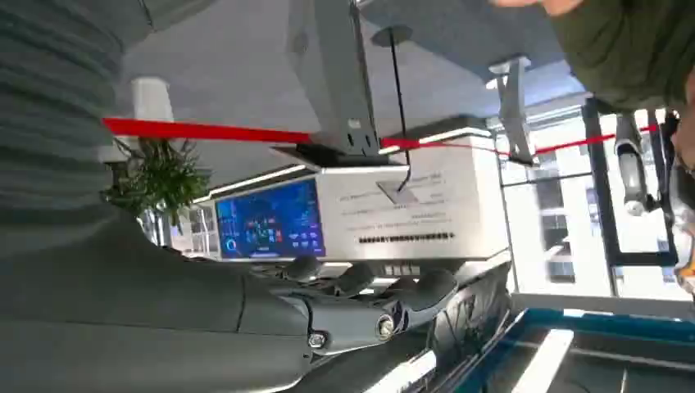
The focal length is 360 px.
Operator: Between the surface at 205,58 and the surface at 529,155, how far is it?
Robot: 112.5 inches.
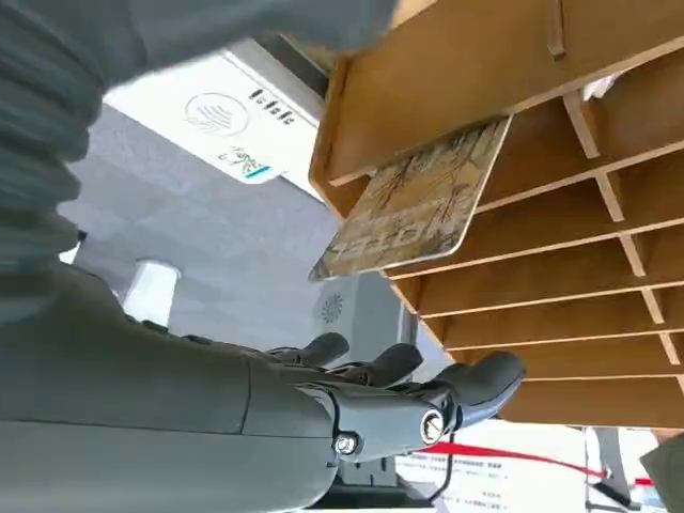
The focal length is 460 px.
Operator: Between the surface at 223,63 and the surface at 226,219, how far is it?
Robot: 80.0 inches.
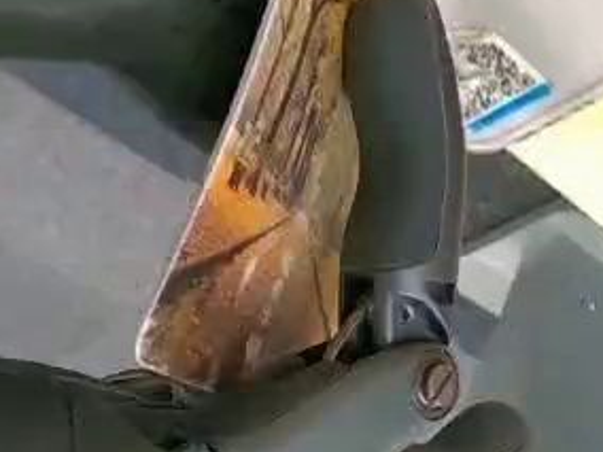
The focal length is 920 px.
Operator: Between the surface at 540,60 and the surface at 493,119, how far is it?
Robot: 0.8 inches.
